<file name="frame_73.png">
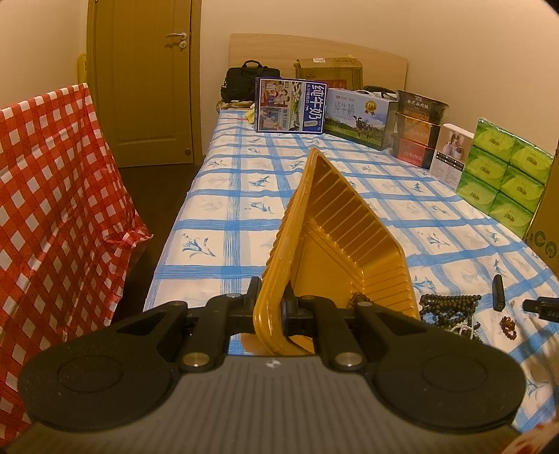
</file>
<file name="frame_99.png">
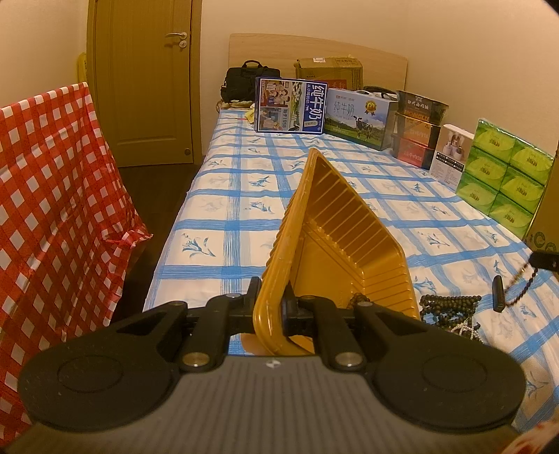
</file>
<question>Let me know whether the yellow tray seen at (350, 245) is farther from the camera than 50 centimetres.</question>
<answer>no</answer>
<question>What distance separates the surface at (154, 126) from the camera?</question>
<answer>174 centimetres</answer>
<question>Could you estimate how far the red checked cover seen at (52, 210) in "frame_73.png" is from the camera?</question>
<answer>40 centimetres</answer>
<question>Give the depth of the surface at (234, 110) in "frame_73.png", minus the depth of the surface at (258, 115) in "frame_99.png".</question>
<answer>40 centimetres</answer>
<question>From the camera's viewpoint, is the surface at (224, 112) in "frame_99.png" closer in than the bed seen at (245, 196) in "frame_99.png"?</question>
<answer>no</answer>
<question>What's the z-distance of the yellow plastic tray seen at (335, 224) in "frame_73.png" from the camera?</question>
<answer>35 centimetres</answer>
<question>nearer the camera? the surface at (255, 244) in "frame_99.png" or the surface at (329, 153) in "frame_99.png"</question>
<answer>the surface at (255, 244) in "frame_99.png"</answer>
